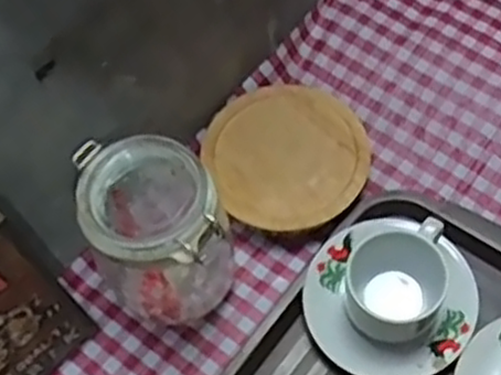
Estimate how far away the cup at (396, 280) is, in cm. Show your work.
Edge pixels: (395, 229), (395, 343)
True span ≈ 9.6 cm
Span in pixels = 343 - 229 = 114 px
Focal length ≈ 760 px
Depth = focal length × true span / span in pixels = 760 × 9.6 / 114 = 64.0 cm
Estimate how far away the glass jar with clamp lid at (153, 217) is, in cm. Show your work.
Edge pixels: (152, 134), (153, 323)
True span ≈ 15.1 cm
Span in pixels = √((153 - 152)² + (323 - 134)²) = 189 px
Depth = focal length × true span / span in pixels = 760 × 15.1 / 189 = 60.7 cm
